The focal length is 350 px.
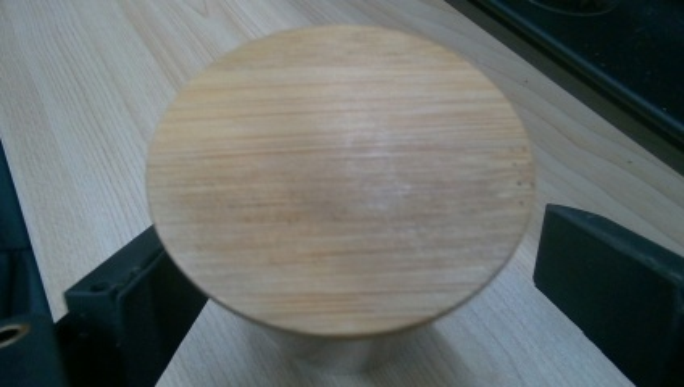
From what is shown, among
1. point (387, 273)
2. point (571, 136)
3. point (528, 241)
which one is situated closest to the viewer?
point (387, 273)

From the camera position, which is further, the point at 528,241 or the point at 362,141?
the point at 528,241

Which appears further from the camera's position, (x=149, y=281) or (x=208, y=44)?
(x=208, y=44)

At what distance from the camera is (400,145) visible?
62 mm

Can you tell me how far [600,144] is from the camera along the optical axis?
17.1cm

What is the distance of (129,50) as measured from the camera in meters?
0.205

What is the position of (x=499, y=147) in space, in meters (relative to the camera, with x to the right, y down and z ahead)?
(0.028, -0.008, 0.062)

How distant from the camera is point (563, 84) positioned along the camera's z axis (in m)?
0.190

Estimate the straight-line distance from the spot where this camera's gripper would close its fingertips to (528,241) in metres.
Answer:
0.077

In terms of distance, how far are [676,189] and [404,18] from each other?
0.170 meters

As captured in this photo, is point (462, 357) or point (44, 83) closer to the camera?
point (462, 357)

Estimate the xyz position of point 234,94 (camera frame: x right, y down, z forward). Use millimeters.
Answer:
(-21, -19, 68)

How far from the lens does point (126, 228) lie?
146 millimetres

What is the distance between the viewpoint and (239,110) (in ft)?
0.216

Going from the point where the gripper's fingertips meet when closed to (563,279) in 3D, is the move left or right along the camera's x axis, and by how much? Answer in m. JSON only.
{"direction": "right", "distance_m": 0.043}

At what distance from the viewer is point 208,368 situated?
0.391 feet

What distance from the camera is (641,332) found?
0.063 m

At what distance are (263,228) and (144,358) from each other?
0.112 feet

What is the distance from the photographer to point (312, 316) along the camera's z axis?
4.7 centimetres

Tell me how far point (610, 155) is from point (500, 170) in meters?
0.150

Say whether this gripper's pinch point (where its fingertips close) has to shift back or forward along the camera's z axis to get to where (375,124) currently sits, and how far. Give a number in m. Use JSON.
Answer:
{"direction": "back", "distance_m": 0.048}

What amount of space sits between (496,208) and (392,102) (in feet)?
0.090

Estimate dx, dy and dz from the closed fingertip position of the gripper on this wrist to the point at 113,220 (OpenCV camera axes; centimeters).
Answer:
(-10.6, 0.5, 3.6)

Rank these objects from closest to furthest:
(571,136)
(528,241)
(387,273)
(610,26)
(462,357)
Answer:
(387,273), (462,357), (528,241), (571,136), (610,26)

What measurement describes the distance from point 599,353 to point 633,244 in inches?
3.20

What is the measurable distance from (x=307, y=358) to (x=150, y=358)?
0.060m

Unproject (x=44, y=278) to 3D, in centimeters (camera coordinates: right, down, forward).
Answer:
(-11.5, 3.3, 13.5)
